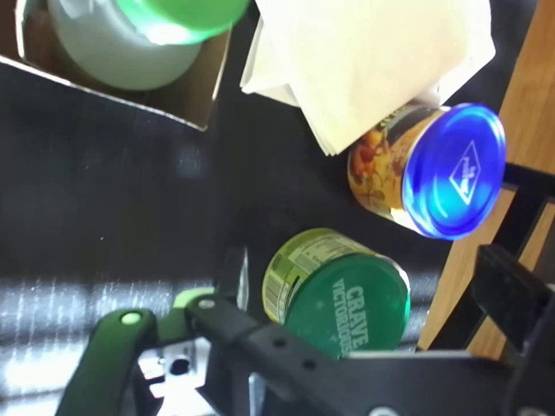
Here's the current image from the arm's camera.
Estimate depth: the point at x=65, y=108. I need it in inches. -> The camera sees the point at x=65, y=108 at a depth of 8.7 inches.
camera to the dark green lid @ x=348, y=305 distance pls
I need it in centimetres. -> The estimated depth of the dark green lid @ x=348, y=305 from the camera is 25.7 centimetres.
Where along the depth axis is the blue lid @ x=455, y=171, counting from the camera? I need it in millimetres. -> Seen from the camera, the blue lid @ x=455, y=171 lies at a depth of 267 millimetres.
